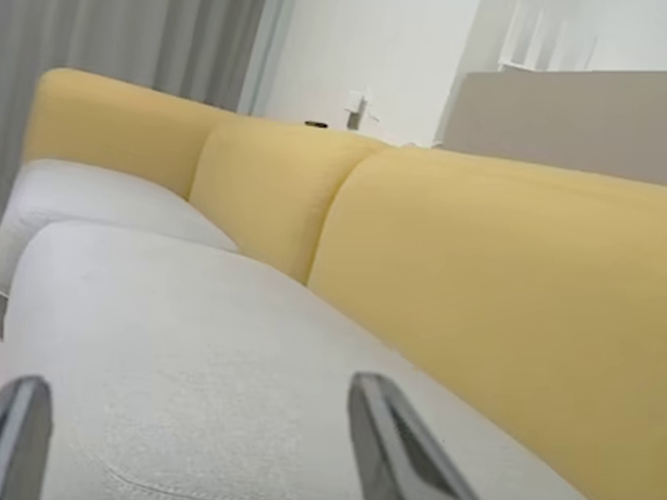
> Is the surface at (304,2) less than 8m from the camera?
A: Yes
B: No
A
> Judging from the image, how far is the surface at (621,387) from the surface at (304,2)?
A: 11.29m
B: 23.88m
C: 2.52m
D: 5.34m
C
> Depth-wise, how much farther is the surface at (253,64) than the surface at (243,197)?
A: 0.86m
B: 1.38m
B
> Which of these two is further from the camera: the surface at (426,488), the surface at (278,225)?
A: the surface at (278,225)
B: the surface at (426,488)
A
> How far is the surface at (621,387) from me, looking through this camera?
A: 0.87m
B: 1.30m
A
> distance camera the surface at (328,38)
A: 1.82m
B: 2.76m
B
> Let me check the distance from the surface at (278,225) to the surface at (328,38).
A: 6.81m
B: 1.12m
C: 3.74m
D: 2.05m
B
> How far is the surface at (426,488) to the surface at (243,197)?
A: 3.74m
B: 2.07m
B
